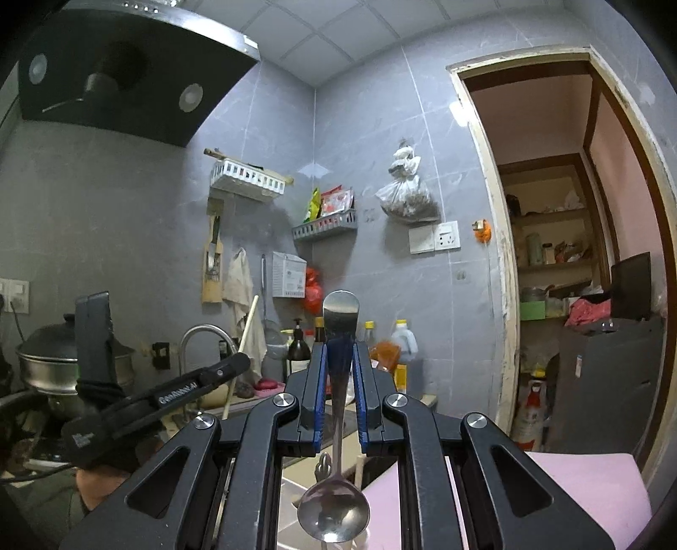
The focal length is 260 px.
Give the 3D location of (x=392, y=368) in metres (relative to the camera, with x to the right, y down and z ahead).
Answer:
(0.169, 0.255, 0.729)

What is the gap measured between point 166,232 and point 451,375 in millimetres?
976

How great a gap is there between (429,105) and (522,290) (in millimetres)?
1450

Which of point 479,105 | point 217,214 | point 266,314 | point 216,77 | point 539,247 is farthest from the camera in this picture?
point 539,247

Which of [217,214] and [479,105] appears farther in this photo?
[479,105]

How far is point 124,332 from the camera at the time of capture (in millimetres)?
535

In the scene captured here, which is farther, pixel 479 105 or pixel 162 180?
pixel 479 105

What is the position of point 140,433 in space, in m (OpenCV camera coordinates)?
(-0.110, 0.086, 0.097)

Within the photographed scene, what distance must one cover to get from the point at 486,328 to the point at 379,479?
20.79 inches

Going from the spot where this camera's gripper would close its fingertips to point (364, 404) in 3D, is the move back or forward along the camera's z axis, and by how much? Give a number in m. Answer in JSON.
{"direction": "back", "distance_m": 0.051}

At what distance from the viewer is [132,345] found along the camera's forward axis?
549mm

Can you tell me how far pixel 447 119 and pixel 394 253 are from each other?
553 millimetres

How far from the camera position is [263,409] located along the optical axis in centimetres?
7.3

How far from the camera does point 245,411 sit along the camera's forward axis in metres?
0.681

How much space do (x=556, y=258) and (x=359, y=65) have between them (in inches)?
72.70

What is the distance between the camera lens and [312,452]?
2.55 inches

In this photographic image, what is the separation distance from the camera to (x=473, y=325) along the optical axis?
0.691 meters

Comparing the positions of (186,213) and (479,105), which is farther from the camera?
(479,105)

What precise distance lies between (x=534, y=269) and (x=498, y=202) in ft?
4.309

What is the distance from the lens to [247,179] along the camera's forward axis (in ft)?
2.508

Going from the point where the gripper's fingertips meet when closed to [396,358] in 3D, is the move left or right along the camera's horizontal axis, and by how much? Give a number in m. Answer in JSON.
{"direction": "right", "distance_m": 0.177}

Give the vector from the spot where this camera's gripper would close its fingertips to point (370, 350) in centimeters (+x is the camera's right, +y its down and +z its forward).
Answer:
(11.4, 19.0, 71.0)

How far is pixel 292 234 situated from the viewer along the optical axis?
1.055 meters

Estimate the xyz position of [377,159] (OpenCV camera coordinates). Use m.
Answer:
(0.166, -0.490, 0.945)

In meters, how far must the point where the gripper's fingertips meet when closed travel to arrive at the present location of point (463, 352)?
0.710

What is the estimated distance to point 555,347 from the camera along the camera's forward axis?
53.16 inches

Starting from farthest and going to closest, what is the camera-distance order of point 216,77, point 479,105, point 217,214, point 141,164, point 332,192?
point 479,105 → point 332,192 → point 217,214 → point 141,164 → point 216,77
